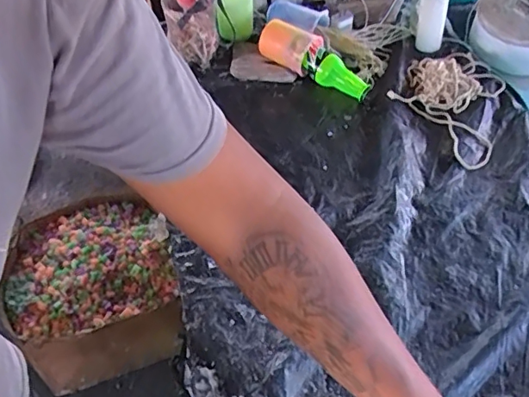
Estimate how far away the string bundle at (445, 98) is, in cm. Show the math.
Opposite edges: (407, 68), (492, 147)
True size ≈ 19.2 cm
Size in the image = √((492 − 407)² + (147 − 68)²) = 116 px
Focal length ≈ 520 px
Depth = focal length × true size ÷ size in the image = 520 × 19.2 ÷ 116 = 86.1 cm
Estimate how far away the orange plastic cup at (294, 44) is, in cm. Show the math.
Opposite edges: (262, 30), (315, 58)
True size ≈ 10.7 cm
Size in the image = √((315 − 262)² + (58 − 30)²) = 60 px
Depth = focal length × true size ÷ size in the image = 520 × 10.7 ÷ 60 = 92.7 cm
